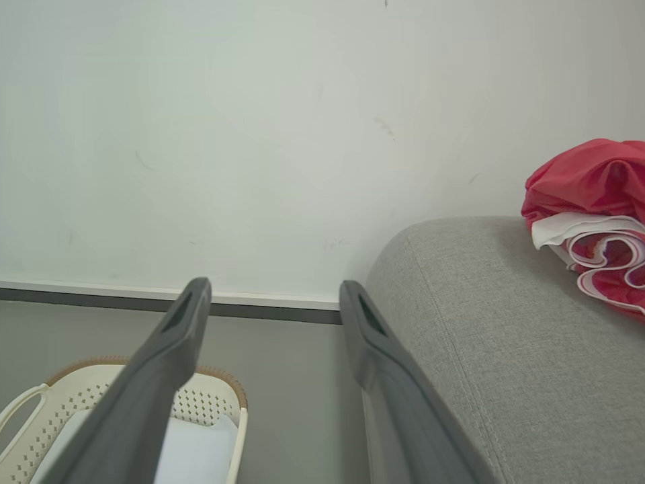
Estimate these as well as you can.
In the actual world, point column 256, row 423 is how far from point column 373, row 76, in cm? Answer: 59.7 cm.
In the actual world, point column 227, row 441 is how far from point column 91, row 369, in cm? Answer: 23.6 cm.
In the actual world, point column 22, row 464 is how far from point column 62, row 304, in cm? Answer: 50.5 cm.
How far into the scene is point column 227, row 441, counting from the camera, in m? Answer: 0.435 m.
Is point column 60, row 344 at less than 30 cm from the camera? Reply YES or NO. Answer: NO.
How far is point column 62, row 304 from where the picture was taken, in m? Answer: 0.736 m.
